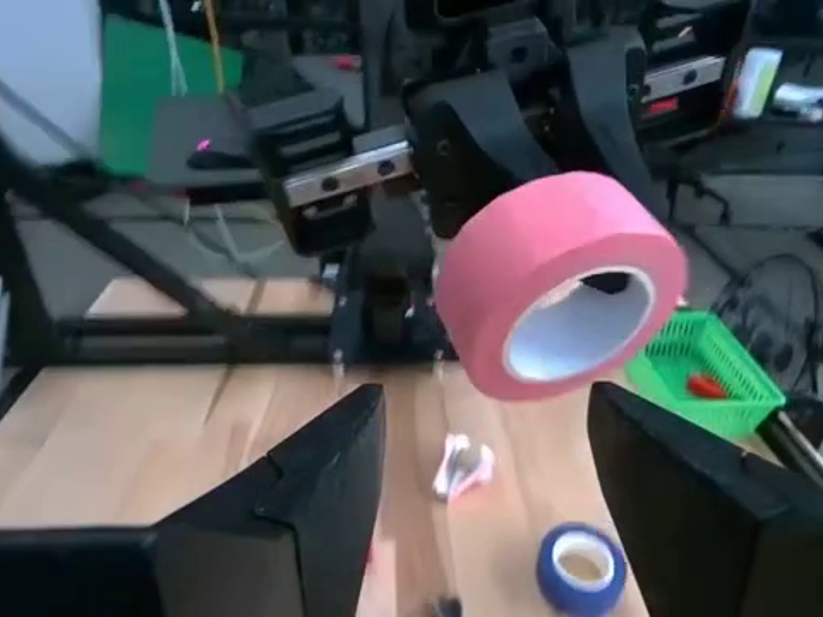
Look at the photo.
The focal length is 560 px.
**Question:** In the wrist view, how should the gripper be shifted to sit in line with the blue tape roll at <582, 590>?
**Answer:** 8.4 centimeters to the right, then 25.6 centimeters down.

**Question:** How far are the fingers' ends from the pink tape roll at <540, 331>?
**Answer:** 5.2 centimeters.

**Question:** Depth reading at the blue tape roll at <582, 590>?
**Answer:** 37.7 centimeters.

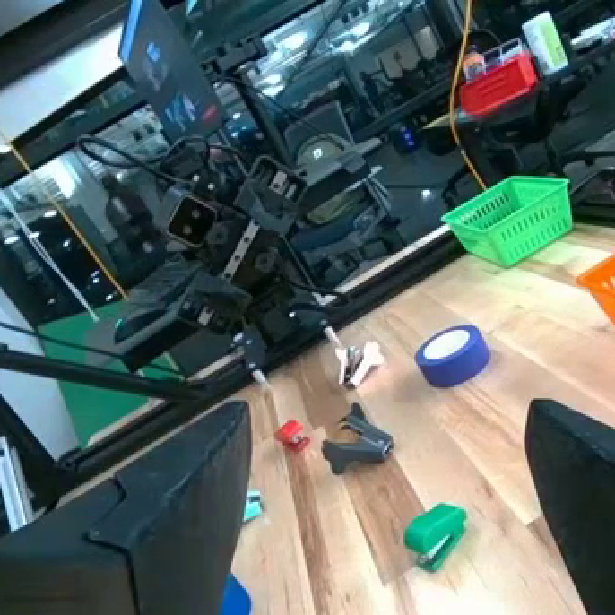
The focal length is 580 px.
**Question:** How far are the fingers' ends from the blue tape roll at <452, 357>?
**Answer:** 39.0 centimeters.

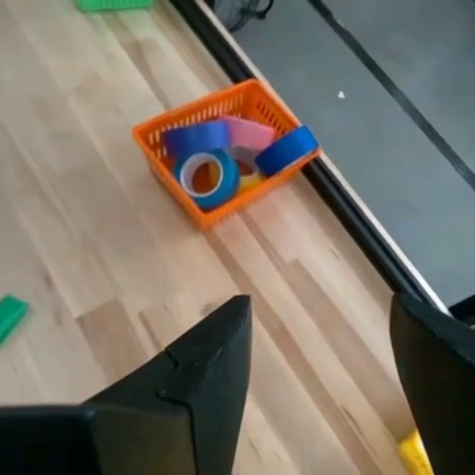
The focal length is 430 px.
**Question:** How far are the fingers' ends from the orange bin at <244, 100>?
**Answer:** 39.6 centimeters.

